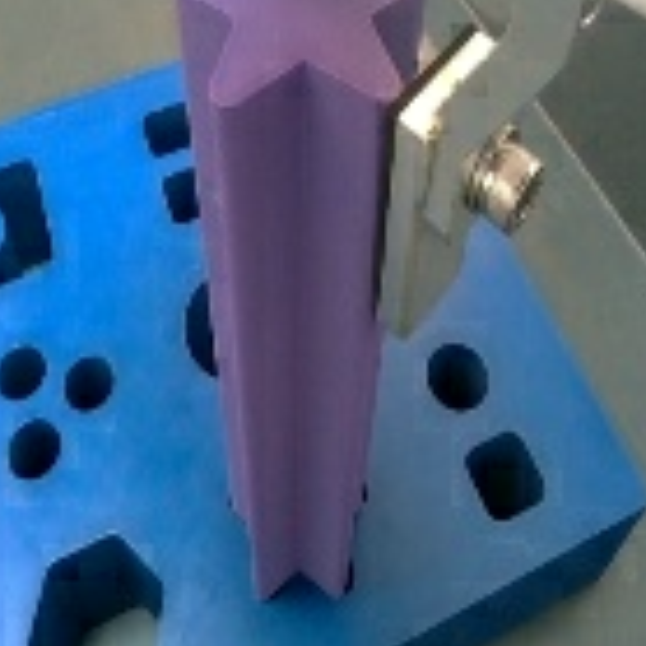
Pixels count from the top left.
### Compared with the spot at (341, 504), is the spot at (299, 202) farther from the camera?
no

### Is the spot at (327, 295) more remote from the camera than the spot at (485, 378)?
no

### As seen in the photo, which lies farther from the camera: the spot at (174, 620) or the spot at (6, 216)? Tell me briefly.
The spot at (6, 216).

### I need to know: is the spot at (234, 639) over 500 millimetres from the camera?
no

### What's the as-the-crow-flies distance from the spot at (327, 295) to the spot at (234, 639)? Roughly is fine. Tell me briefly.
Roughly 116 millimetres in a straight line.

